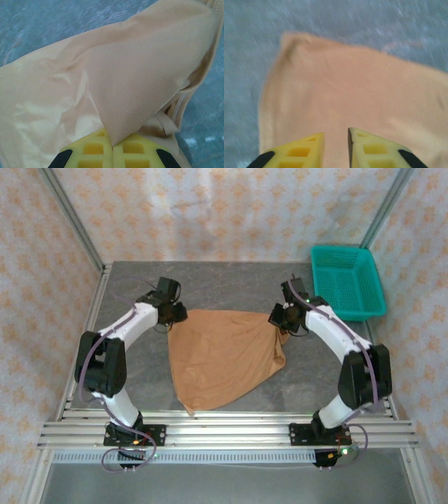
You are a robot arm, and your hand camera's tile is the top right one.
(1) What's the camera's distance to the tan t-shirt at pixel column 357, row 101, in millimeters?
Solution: 189 millimeters from the camera.
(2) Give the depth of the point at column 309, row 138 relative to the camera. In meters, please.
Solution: About 0.075 meters.
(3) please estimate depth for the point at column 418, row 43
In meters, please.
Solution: About 0.213 meters.
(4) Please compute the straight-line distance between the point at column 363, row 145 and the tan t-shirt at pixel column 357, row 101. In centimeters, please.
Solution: It's about 12.6 centimeters.
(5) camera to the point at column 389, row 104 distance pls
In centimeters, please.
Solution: Estimated at 20.2 centimeters.
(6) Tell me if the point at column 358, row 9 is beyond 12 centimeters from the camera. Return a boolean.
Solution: True
